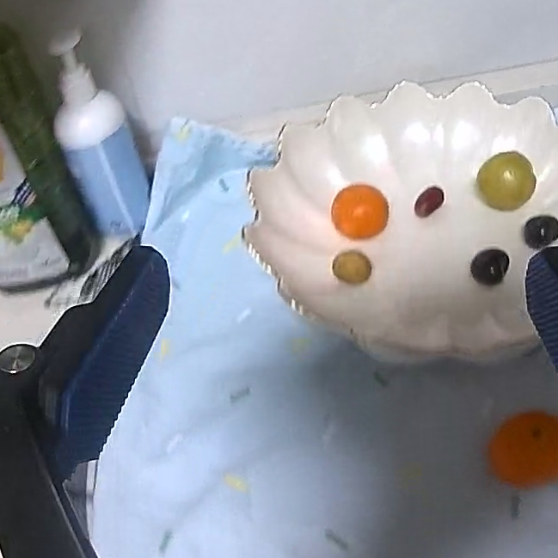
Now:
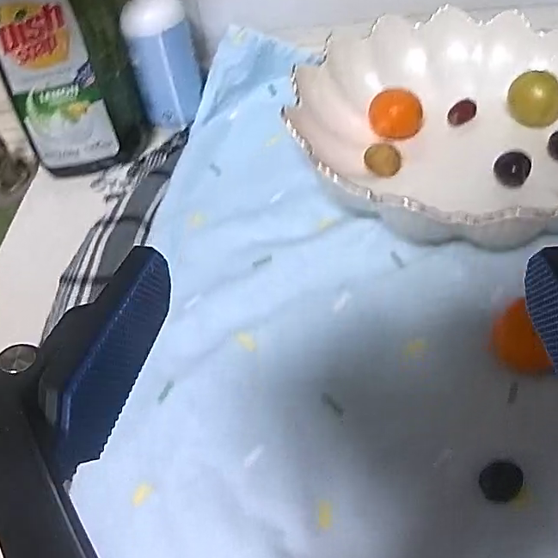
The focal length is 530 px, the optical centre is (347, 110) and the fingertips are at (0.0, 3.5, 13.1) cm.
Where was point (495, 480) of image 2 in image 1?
out of view
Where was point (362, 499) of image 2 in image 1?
out of view
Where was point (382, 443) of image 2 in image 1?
out of view
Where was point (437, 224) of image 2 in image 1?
[416, 336]
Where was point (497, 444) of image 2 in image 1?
out of view
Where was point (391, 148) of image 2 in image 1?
[360, 255]
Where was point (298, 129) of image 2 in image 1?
[260, 251]
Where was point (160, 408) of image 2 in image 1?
out of view
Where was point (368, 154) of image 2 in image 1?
[336, 263]
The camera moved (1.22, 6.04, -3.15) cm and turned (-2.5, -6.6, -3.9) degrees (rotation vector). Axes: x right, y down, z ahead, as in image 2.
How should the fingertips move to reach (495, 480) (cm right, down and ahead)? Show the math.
Match in image 1: out of view, so can't triangulate
Depth: about 19.9 cm
Right of the camera: about 7.0 cm
Down from the camera: about 17.6 cm
Offset = (right, down, depth) - fingertips = (7.0, 17.6, 19.9) - (0.0, 3.5, 13.1) = (7.0, 14.1, 6.8) cm
Between the fingers? no
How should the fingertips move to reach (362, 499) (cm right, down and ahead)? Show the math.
Match in image 1: out of view, so can't triangulate
Depth: about 20.6 cm
Right of the camera: about 0.7 cm
Down from the camera: about 18.8 cm
Offset = (right, down, depth) - fingertips = (0.7, 18.8, 20.6) - (0.0, 3.5, 13.1) = (0.7, 15.3, 7.5) cm
Between the fingers? no
